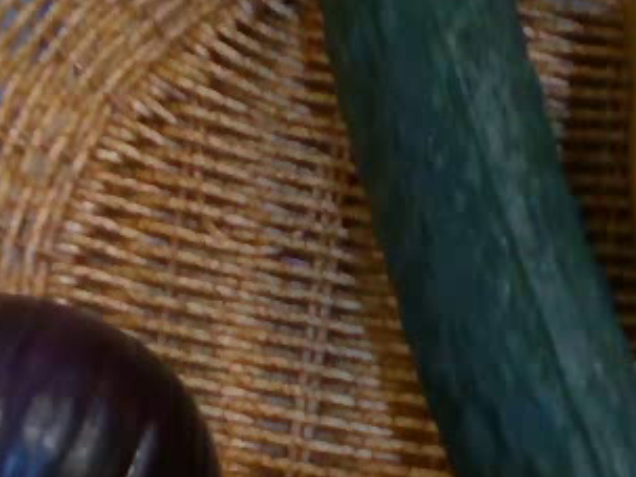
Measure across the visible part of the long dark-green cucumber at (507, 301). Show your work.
Physical size ≈ 3.8 cm
Endpoints: (406, 336), (601, 269)
Size in pixels = √((601 - 406)² + (336 - 269)²) = 206 px
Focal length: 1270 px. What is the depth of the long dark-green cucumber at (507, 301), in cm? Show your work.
Distance from the camera = focal length · physical size / size in pixels = 1270 · 3.8 / 206 = 23.4 cm
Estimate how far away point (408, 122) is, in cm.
23.8
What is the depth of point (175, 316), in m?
0.279
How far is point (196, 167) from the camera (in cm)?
28.2
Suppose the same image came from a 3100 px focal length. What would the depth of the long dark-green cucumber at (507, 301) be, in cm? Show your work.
Distance from the camera = focal length · physical size / size in pixels = 3100 · 3.8 / 206 = 57.2 cm
